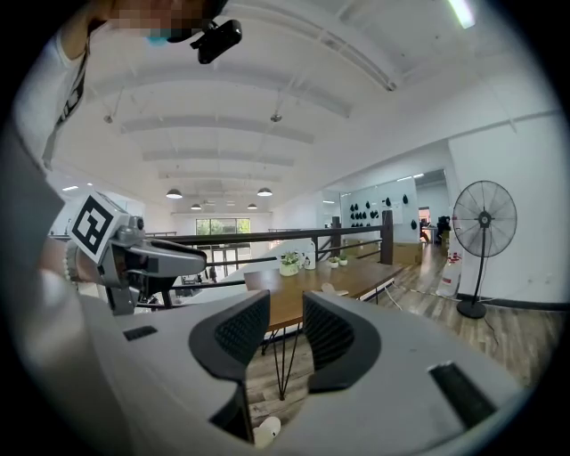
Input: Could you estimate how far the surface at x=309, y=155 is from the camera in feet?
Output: That's 13.5ft.
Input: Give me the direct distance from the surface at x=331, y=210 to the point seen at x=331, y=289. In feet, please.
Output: The distance is about 15.7ft.
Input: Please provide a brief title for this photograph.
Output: Gripper View of a Bright Indoor Space
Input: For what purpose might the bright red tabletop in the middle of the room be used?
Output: The tabletop is brown, not red.
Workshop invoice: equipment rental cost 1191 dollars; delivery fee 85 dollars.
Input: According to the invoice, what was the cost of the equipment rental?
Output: 1191 dollars
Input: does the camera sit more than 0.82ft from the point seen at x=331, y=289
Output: Yes
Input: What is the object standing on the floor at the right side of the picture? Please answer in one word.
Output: Fan
